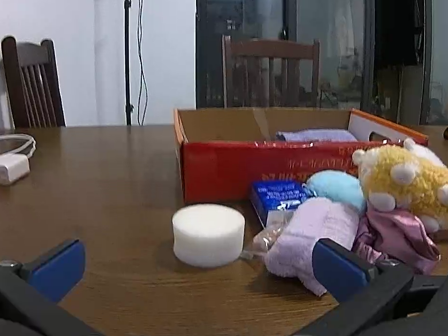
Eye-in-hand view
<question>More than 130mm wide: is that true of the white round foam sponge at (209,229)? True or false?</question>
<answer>false</answer>
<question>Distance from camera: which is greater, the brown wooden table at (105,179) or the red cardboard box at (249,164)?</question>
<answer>brown wooden table</answer>
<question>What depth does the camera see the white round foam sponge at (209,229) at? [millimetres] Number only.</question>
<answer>279</answer>
